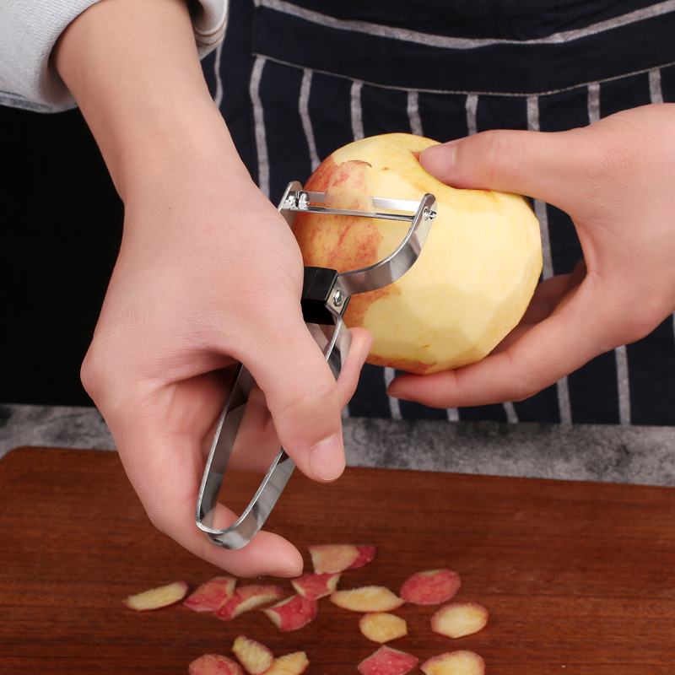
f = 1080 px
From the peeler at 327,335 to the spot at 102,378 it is 7.9 centimetres.
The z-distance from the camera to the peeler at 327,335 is 37.9 centimetres.
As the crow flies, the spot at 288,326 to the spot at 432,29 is 26.0 centimetres.
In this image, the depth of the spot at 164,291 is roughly 34.5 centimetres.
